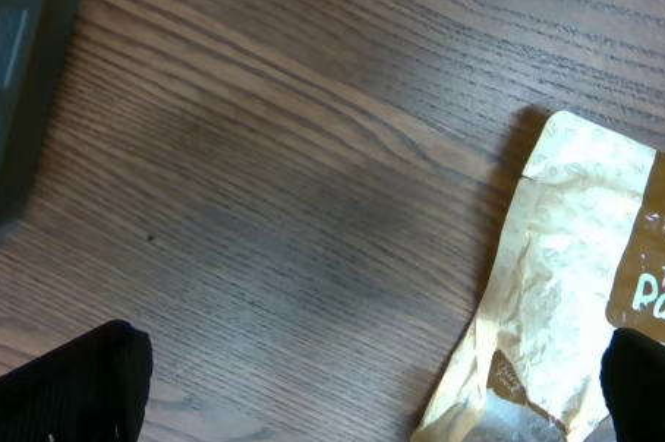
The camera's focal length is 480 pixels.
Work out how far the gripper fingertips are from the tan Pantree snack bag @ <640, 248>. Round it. Around 13 cm
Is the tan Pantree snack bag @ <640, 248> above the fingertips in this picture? Yes
